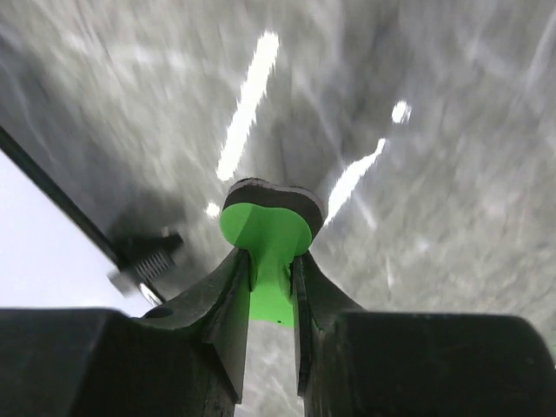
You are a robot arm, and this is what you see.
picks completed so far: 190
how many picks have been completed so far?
190 picks have been completed so far.

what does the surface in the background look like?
grey, mottled and a bit shiny

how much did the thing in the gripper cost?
can't tell from a photo

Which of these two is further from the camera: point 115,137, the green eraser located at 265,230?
Point 115,137

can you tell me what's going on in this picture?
a black two-fingered gripper is holding a bright green object with a dark rounded end above a grey, shiny surface, with part of something white with a black edge at the left.

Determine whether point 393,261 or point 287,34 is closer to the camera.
Point 287,34

